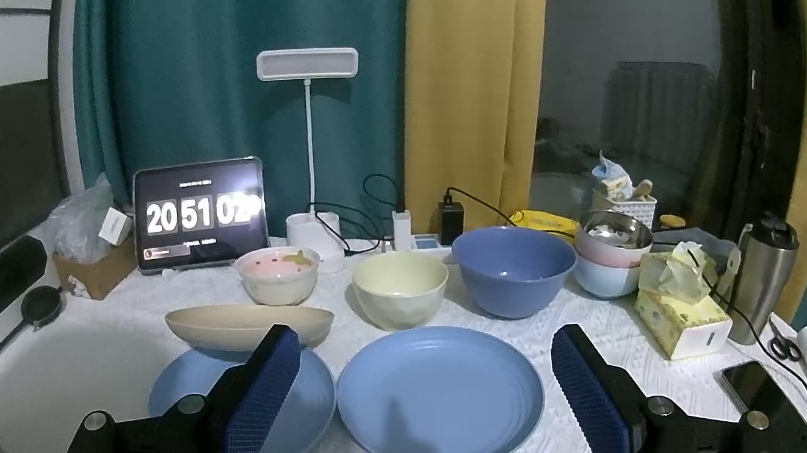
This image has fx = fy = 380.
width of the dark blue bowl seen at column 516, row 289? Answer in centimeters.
around 12.7 cm

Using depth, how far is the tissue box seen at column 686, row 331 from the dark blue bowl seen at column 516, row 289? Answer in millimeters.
around 213 mm

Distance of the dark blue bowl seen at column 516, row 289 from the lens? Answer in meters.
around 0.418 m

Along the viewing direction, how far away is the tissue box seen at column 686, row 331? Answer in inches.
around 13.4 in

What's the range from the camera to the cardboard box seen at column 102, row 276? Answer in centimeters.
around 43.0 cm

